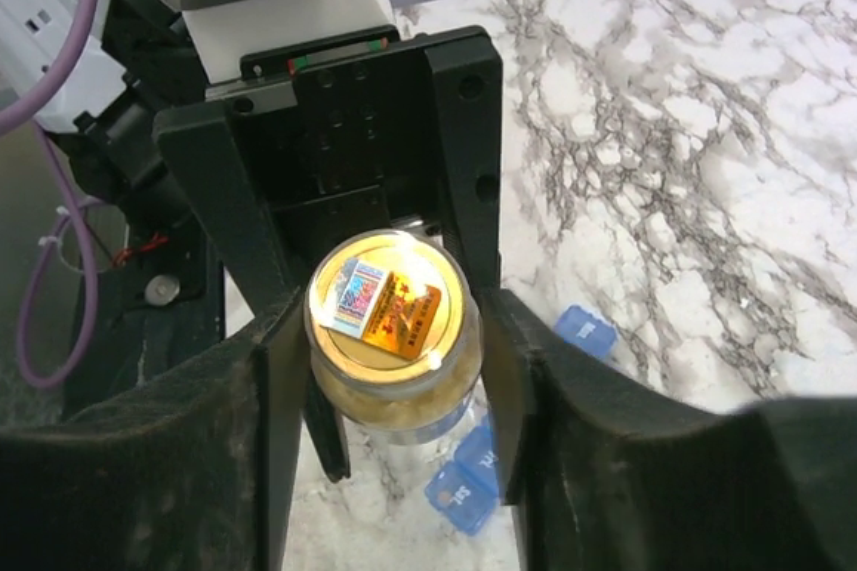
The true width of the gold lid is 3.6 centimetres.
The gold lid sits 14.3 centimetres from the camera.
The direct distance between the pill jar at (390, 312) and the gold lid at (394, 250) works out to 1.6 centimetres.
